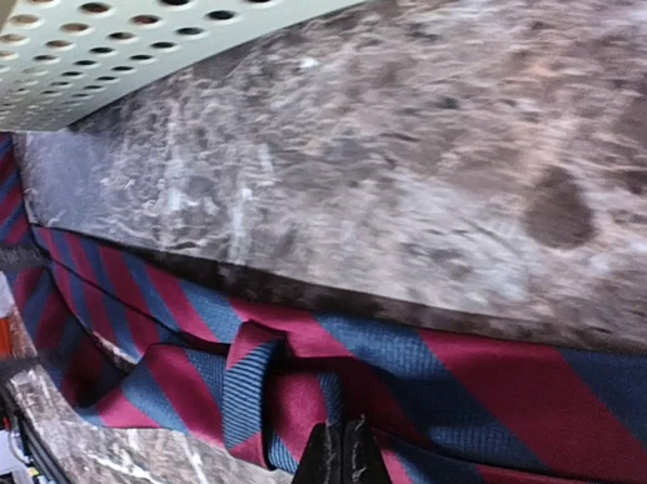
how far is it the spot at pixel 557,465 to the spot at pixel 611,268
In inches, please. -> approx. 1.7 in
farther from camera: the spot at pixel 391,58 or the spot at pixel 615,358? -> the spot at pixel 391,58
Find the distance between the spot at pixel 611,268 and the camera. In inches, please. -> approx. 2.8 in
